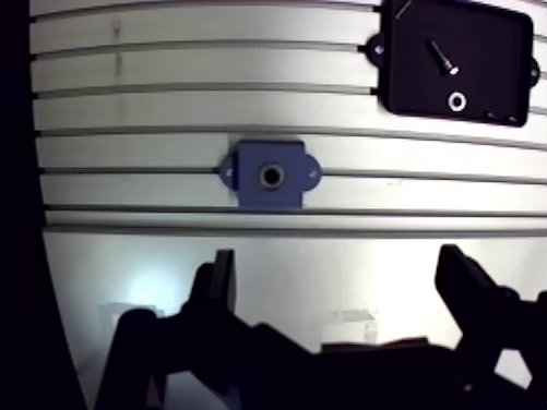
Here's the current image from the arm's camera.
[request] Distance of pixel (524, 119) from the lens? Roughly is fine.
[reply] It's 46 cm away.
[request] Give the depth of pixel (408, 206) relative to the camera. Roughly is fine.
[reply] Roughly 52 cm.
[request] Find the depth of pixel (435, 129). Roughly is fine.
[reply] That's 49 cm.
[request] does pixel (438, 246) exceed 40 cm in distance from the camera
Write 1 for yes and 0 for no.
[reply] 1
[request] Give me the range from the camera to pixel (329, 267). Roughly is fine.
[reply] 53 cm or so.
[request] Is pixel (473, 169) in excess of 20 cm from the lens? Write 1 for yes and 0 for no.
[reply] 1
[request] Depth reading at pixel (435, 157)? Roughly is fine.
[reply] That's 50 cm.
